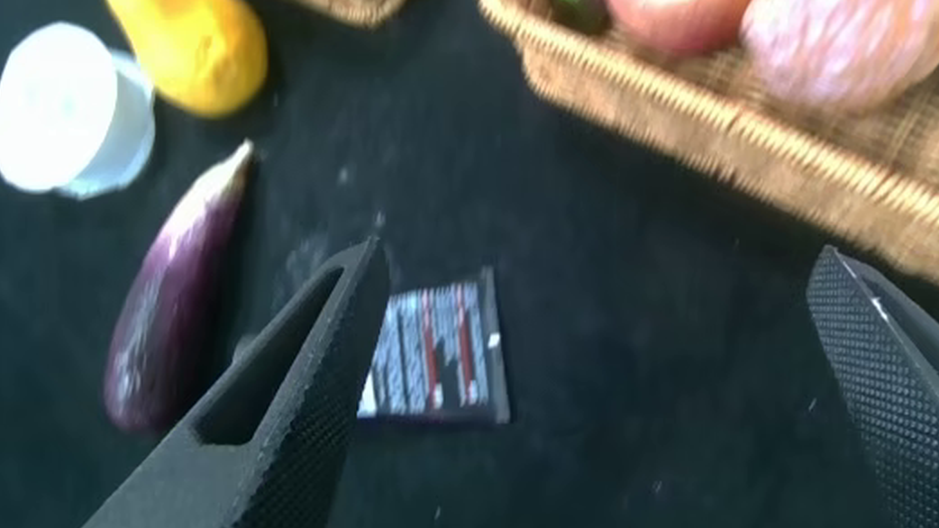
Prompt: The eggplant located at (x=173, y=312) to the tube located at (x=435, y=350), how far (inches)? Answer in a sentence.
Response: The 3D distance between the eggplant and the tube comes to 6.1 inches.

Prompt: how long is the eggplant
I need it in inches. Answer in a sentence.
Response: The estimated length of the eggplant is 6.2 inches.

